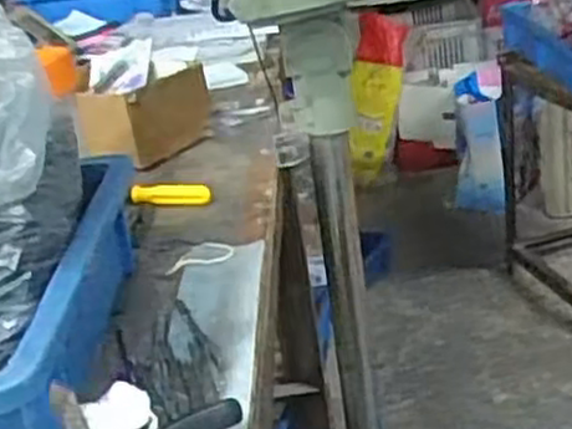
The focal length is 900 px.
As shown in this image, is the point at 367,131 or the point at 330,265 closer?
the point at 330,265

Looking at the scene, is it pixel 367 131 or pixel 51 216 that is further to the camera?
pixel 367 131

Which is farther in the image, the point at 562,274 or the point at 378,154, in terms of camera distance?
the point at 378,154

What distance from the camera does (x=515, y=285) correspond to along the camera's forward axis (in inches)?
69.45

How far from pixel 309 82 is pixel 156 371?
38.0 cm

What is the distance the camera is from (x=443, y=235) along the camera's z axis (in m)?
1.940

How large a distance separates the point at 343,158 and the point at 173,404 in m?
0.417

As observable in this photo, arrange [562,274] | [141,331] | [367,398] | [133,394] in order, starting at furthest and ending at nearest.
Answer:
[562,274]
[367,398]
[141,331]
[133,394]

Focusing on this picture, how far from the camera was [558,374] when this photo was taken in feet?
4.994

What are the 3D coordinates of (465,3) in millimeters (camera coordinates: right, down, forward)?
(537, -631, 2688)

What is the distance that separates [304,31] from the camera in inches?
30.05

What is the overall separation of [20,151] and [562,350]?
4.277 feet

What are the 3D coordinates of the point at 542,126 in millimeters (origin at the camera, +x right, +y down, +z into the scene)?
(572, -197, 1986)

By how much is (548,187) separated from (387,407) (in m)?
0.813

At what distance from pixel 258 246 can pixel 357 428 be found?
0.446 meters

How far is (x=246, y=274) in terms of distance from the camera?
58.9cm

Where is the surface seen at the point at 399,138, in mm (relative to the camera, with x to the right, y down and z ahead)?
(303, -202, 2392)

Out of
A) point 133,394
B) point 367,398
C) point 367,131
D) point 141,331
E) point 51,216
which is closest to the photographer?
point 133,394

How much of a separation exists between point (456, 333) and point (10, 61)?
1331 mm

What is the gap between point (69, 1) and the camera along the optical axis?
1.505 meters

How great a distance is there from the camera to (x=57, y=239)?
502mm

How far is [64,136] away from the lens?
53.2 centimetres

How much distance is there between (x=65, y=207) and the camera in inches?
20.40
